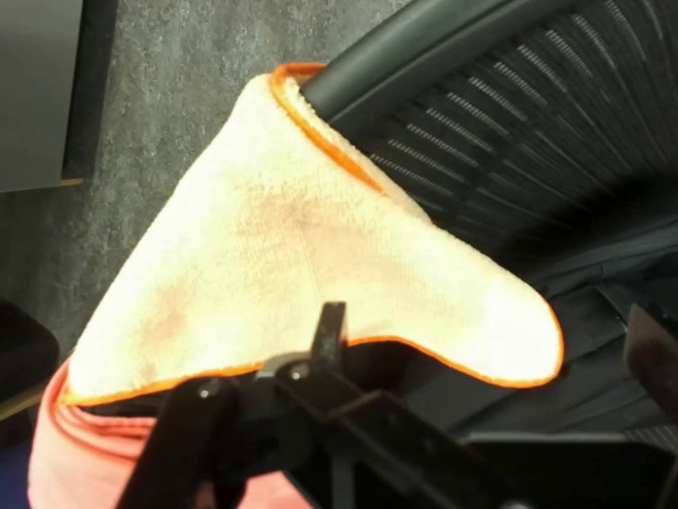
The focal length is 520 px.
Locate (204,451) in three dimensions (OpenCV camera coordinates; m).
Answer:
(-0.023, 0.034, 0.093)

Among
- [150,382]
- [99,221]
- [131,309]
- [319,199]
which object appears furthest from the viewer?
[99,221]

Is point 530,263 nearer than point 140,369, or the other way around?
point 140,369

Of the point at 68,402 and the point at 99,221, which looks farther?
the point at 99,221

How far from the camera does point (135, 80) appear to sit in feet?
4.868

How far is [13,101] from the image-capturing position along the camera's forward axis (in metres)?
1.338

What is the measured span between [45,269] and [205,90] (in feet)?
3.146

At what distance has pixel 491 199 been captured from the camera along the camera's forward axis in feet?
0.854

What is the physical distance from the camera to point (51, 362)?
2.046 m

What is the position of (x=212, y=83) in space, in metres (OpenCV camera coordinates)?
(-0.323, -0.443, 1.373)

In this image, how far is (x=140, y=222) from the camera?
1.610m

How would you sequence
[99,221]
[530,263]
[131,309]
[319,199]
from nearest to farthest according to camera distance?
[319,199]
[131,309]
[530,263]
[99,221]

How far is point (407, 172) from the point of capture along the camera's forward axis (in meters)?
0.220

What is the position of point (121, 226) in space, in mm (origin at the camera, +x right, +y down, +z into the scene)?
(-661, -86, 1650)

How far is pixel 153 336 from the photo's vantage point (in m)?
0.250

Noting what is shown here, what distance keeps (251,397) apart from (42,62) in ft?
4.949

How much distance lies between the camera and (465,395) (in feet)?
0.929

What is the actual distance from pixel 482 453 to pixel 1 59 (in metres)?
1.497

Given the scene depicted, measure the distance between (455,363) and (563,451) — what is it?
174mm

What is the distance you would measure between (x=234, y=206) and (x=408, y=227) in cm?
6.8

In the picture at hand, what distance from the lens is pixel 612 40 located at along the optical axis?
18.8cm

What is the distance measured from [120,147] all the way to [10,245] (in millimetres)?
707

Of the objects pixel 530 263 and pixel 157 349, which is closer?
pixel 157 349
